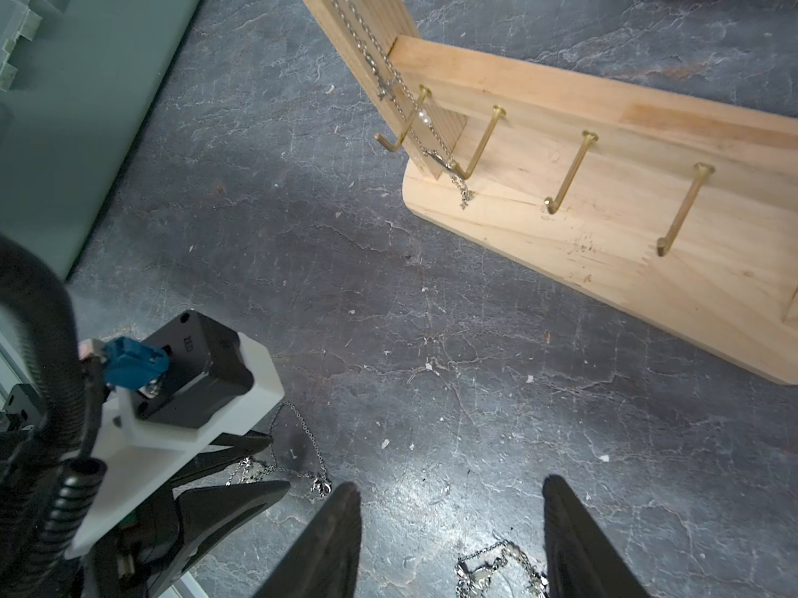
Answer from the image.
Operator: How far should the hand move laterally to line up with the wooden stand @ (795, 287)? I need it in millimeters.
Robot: Right by 164 millimeters
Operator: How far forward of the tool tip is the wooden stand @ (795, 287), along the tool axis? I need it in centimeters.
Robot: 9.5 centimeters
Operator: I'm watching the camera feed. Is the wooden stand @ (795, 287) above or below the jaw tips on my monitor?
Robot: Above
